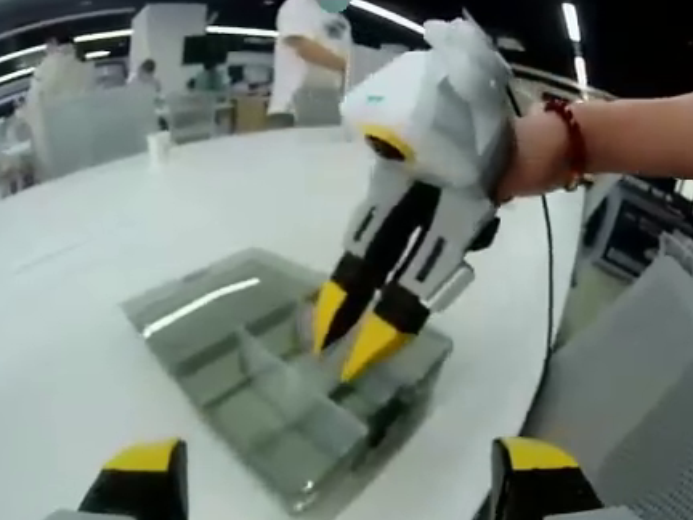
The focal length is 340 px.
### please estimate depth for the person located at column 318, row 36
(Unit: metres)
1.370 m

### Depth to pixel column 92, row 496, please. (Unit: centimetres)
5.4 cm

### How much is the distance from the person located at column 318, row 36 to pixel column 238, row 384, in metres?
1.627 m

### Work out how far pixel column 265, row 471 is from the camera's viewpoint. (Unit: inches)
5.6 in

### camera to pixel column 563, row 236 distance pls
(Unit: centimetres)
64.6 cm

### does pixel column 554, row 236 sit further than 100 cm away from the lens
no

